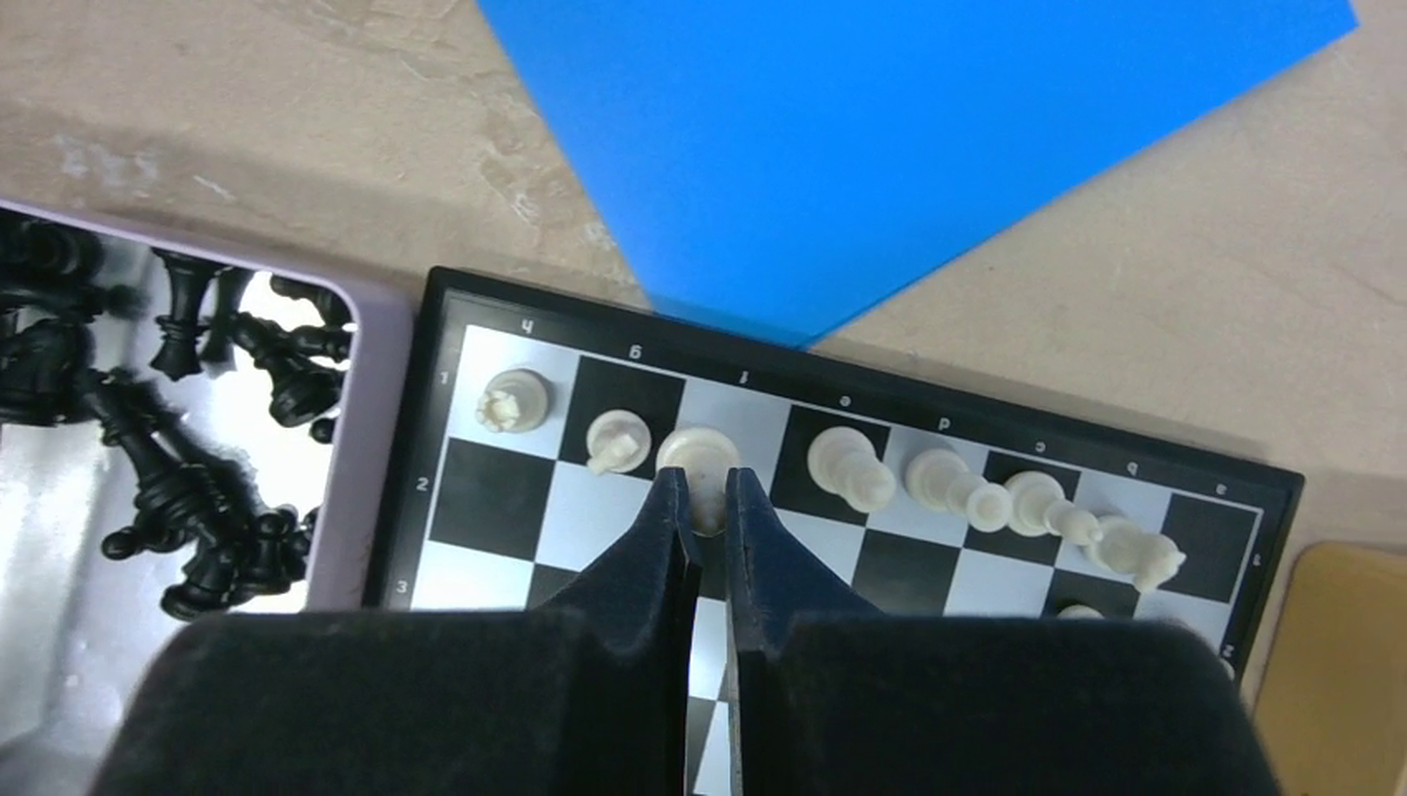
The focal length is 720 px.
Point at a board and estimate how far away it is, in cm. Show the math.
Position in the image: (500, 514)
Endpoints: (399, 435), (1261, 607)
Size in pixels = sqrt((1261 - 399)^2 + (607 - 435)^2) = 879 px
Physical size ≈ 27.8 cm
Distance from the camera = focal length * physical size / size in pixels = 720 * 27.8 / 879 = 22.8 cm
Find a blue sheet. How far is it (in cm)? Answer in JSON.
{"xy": [813, 141], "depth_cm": 21.7}
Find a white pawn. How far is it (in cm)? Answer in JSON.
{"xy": [944, 488], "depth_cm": 20.7}
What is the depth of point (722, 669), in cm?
22.1
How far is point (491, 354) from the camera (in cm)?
20.5
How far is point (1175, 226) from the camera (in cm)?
23.4
